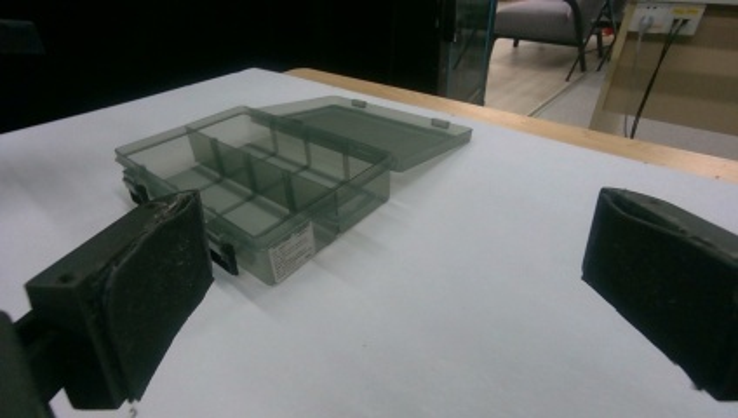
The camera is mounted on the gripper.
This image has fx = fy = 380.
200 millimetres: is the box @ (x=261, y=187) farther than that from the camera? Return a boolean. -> True
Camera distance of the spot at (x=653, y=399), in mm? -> 166 millimetres.
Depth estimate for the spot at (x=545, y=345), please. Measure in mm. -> 192 millimetres.
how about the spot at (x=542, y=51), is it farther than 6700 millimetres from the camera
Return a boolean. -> False
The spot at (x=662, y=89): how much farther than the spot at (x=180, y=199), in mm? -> 1142 millimetres.
